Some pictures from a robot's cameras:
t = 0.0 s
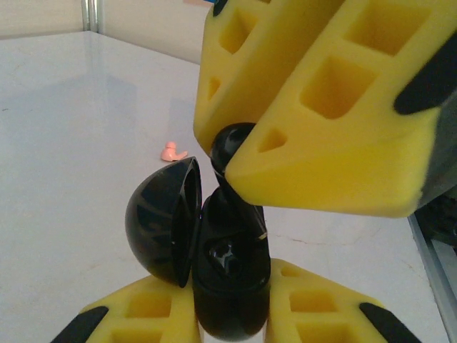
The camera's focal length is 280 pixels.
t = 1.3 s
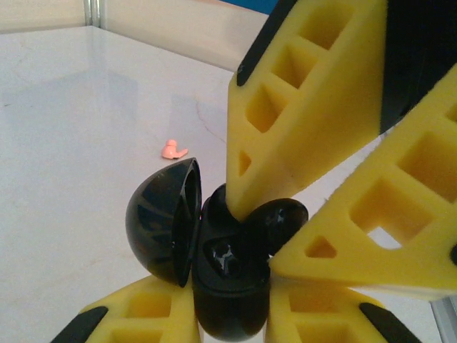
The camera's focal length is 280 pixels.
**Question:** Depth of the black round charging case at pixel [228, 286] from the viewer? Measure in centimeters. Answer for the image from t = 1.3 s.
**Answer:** 6.6 cm.

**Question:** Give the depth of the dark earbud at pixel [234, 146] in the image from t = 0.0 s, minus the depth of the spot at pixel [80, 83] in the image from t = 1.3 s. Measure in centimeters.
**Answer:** -35.5 cm.

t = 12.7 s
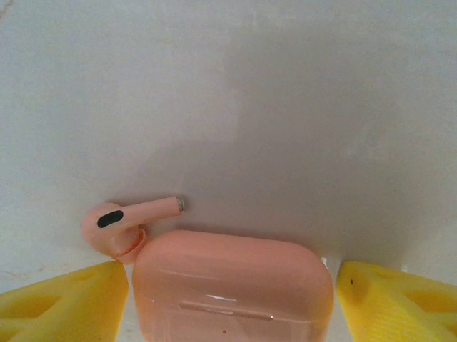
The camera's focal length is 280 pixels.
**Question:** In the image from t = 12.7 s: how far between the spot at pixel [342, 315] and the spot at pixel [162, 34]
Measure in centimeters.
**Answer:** 10.5 cm.

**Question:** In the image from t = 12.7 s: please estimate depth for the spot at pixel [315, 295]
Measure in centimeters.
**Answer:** 7.3 cm.

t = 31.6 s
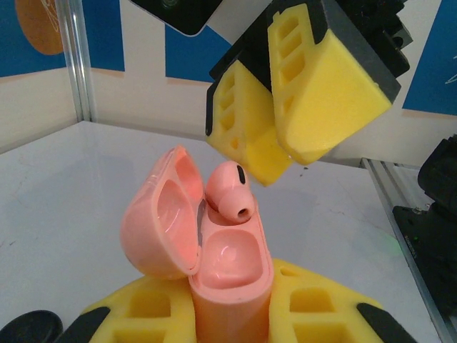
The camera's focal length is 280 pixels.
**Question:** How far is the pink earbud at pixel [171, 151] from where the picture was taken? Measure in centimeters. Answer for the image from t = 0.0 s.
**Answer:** 30.5 cm.

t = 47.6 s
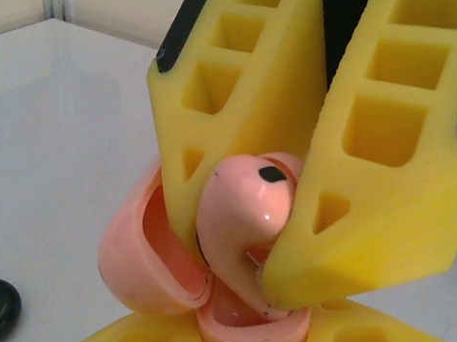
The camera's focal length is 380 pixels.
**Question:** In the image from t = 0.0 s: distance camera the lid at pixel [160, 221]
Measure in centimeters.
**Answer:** 6.8 cm.

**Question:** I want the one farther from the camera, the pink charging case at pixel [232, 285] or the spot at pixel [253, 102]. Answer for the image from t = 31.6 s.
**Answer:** The spot at pixel [253, 102].

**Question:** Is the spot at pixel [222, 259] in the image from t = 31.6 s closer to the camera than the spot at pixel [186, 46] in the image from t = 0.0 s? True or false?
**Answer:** True.

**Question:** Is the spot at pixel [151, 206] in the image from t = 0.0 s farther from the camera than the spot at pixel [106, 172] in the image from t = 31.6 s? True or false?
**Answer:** False.

